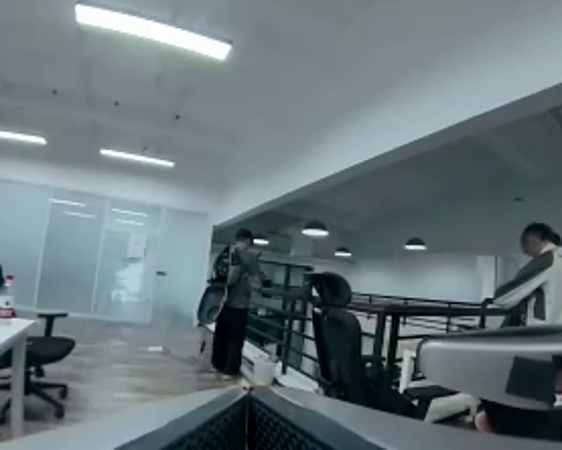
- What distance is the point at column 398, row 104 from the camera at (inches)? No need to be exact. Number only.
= 90
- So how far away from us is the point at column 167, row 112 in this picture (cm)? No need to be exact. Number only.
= 492
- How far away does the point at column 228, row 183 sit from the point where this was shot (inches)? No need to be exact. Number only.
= 240
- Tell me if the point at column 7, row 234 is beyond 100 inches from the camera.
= Yep.
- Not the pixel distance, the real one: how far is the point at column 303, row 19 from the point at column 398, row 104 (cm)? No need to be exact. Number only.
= 149
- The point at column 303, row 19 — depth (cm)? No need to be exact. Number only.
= 288
